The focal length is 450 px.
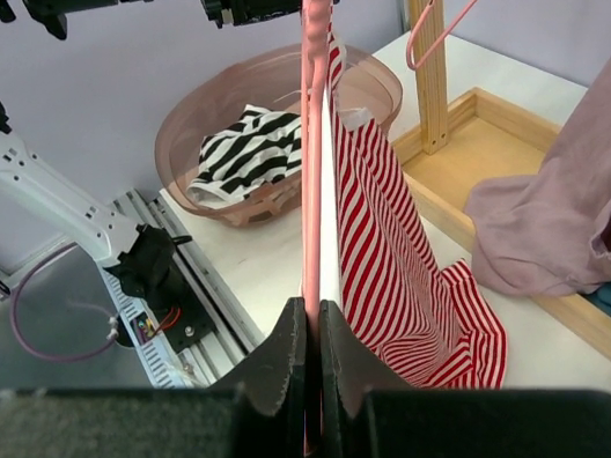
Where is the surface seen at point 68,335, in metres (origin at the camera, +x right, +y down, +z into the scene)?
(-0.383, 0.174, 0.734)

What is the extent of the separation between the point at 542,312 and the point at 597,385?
10.3cm

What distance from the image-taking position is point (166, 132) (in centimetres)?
83.2

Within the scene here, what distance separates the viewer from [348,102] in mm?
890

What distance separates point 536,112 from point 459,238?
0.313m

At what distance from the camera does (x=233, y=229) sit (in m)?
0.789

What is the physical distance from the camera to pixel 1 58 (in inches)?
27.19

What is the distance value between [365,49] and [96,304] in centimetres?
79.0

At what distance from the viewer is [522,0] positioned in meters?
0.803

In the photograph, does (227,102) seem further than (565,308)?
Yes

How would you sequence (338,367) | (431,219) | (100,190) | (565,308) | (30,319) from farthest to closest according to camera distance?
(100,190)
(30,319)
(431,219)
(565,308)
(338,367)

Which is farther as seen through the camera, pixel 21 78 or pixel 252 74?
pixel 252 74

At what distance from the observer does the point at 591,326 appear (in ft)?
1.610

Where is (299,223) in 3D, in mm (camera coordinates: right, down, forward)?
(-10, -8, 759)

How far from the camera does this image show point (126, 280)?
62.3cm

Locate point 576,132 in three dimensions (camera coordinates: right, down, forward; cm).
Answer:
(34.6, -12.3, 56.9)

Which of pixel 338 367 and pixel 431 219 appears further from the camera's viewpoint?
pixel 431 219

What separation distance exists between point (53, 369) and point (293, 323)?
0.726 metres

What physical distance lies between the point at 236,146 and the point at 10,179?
0.382 meters

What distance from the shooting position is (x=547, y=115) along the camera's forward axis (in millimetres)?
767

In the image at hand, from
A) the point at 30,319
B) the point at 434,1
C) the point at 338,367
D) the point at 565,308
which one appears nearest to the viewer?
the point at 338,367

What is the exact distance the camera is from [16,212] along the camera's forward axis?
2.692ft

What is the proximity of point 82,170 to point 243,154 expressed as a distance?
0.310m
